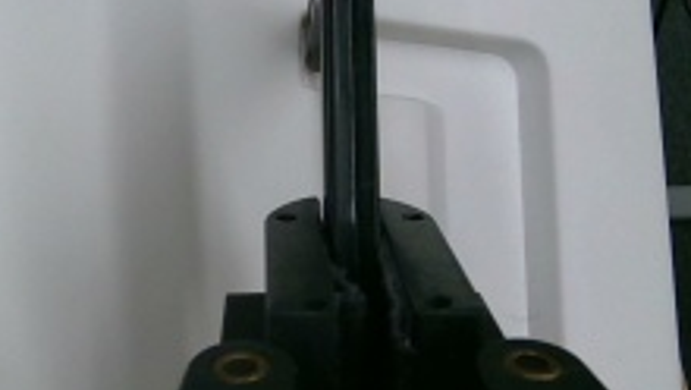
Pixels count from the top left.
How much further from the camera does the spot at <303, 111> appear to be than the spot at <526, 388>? 5.0 inches.
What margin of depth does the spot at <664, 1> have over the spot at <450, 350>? 61.5 inches.
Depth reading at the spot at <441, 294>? 3.2 inches.
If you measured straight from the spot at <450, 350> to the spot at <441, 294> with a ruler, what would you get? 0.3 inches.
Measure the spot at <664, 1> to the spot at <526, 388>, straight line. 70.2 inches.
